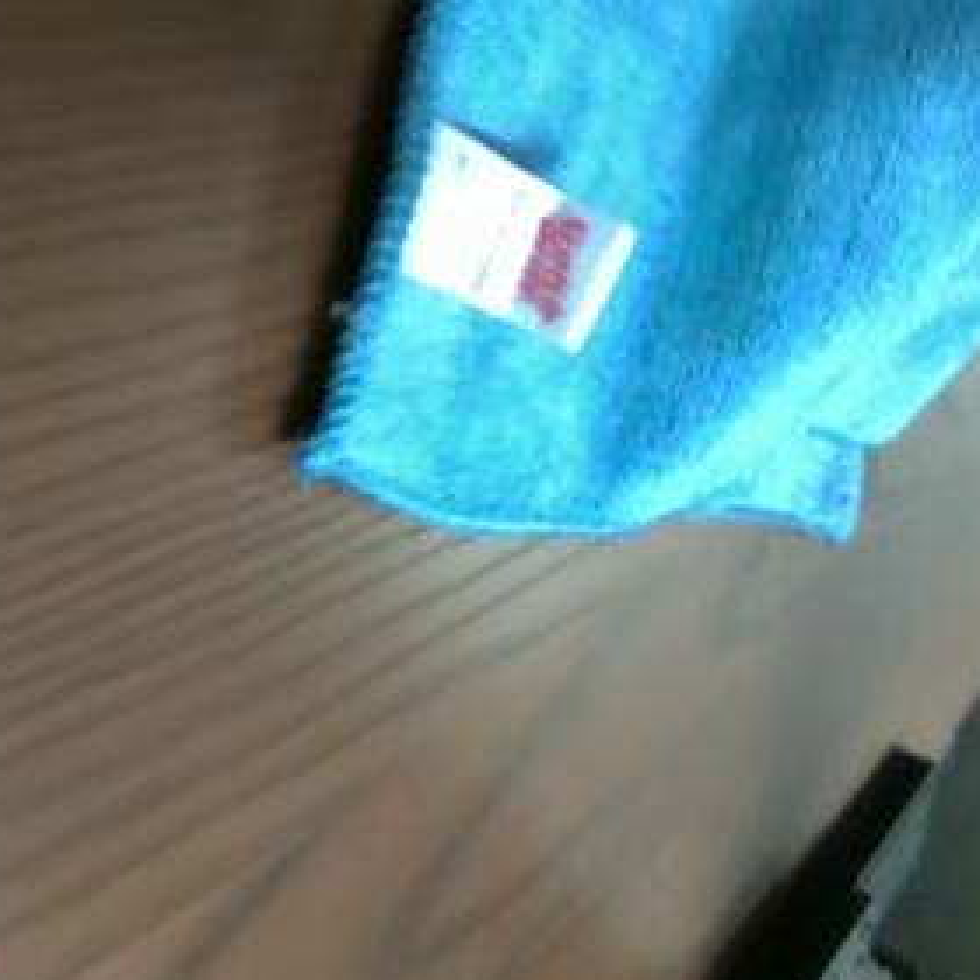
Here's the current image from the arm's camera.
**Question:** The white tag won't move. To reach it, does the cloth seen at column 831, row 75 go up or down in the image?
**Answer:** Down.

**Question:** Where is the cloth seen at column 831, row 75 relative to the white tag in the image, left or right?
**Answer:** Right.

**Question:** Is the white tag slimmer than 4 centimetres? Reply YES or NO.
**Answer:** YES.

